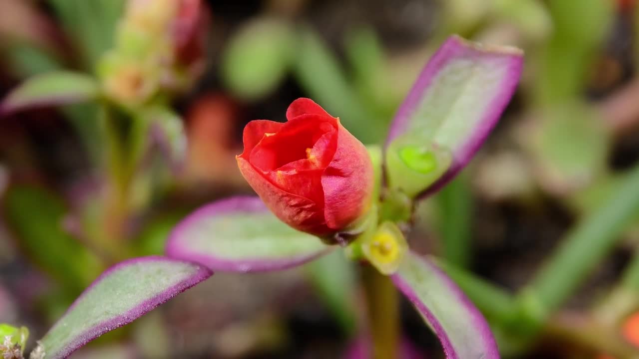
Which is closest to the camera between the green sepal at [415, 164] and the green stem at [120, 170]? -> The green sepal
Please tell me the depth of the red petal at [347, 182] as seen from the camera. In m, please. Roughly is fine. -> Roughly 0.08 metres
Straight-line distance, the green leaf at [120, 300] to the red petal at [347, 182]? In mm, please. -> Roughly 22 millimetres
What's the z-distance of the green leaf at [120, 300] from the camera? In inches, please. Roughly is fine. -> Roughly 3 inches
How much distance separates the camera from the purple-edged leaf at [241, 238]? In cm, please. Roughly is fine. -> Roughly 10 centimetres
